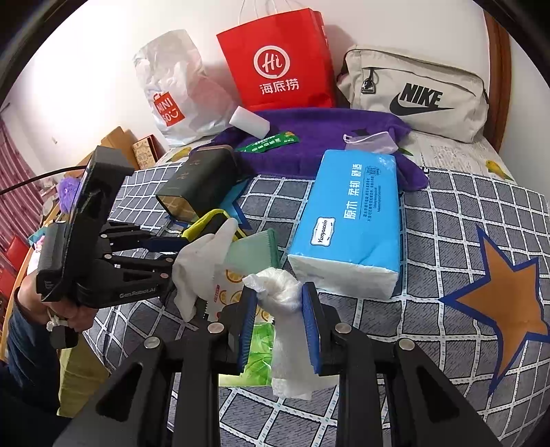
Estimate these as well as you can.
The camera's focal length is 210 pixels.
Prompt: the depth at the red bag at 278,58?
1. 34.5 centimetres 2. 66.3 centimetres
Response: 1

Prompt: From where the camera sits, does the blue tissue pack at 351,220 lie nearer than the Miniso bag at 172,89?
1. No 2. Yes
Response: 2

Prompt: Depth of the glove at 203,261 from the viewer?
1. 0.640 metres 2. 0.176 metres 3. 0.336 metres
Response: 2

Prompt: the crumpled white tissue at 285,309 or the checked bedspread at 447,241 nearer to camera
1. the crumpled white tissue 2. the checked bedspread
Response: 1

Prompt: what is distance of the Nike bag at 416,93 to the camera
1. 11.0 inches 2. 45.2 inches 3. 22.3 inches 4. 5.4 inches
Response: 1

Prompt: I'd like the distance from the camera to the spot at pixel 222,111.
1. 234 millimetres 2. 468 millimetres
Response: 2

